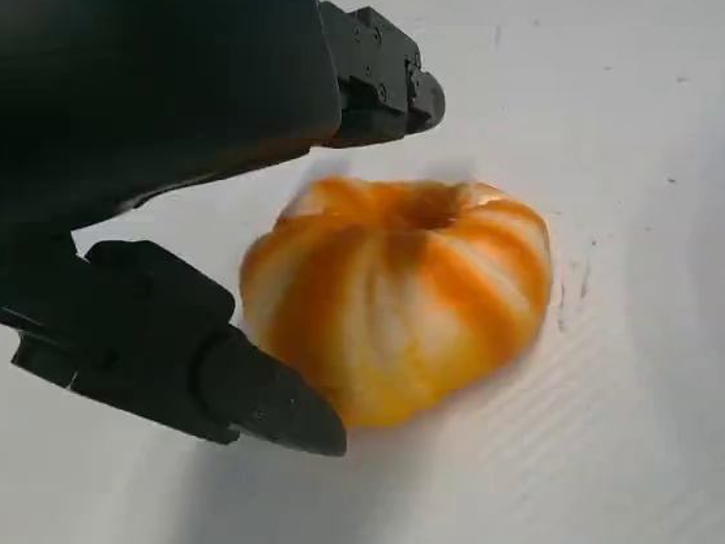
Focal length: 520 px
Given 12 cm, is the spot at pixel (x=635, y=241) nearer the camera than that?
No.
Camera distance of the spot at pixel (x=643, y=355)? I need it in centimetres. No need to be exact.
~17 cm.
Find the distance between the spot at pixel (x=481, y=422) and the camera. I need it in centimetres. No need to be exact.
~17 cm.
What distance is the spot at pixel (x=510, y=528) from the camera at? I need it in centimetres. No need to be exact.
~15 cm.
Depth of the spot at pixel (x=483, y=51) from the viewer? I need it in centimetres. No need to be exact.
~30 cm.
What's the camera depth reading for the spot at pixel (x=400, y=211)? I need it in centimetres. No need to be exact.
~19 cm.
For this image, determine the depth of the spot at pixel (x=584, y=525). I need it in centimetres. No need to be exact.
~15 cm.
